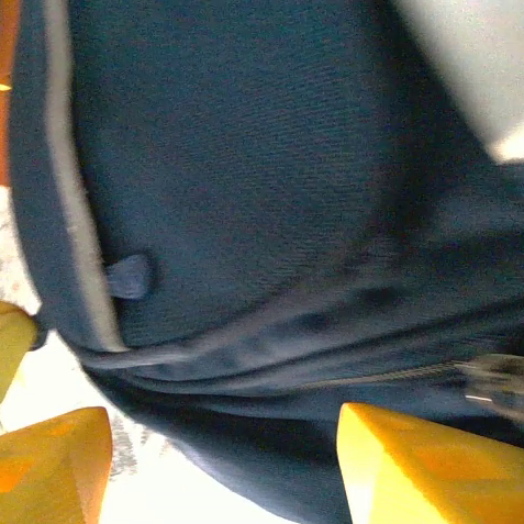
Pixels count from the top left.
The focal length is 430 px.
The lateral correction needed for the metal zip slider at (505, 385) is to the right.
